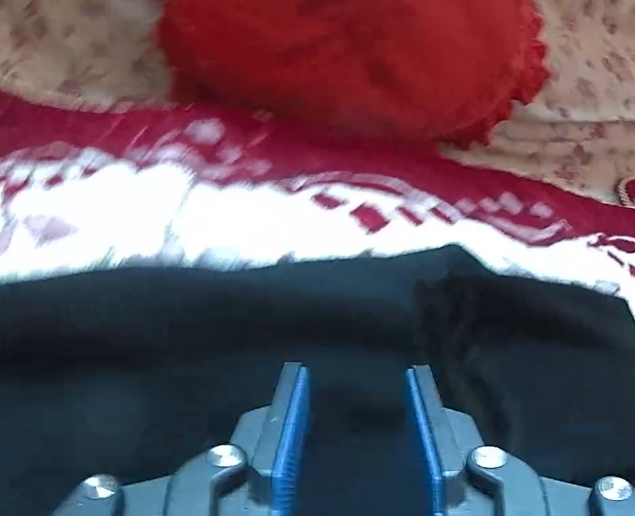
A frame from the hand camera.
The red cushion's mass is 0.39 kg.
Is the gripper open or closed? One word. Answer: Open
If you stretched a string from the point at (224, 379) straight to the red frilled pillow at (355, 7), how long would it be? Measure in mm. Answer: Approximately 329 millimetres
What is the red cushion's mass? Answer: 0.39 kg
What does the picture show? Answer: A gripper with two blue-lined jaws is over a black cloth, with a red and white patterned fabric and a frilled red cushion beyond it on a floral sheet.
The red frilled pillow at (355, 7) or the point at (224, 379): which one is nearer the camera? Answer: The point at (224, 379)
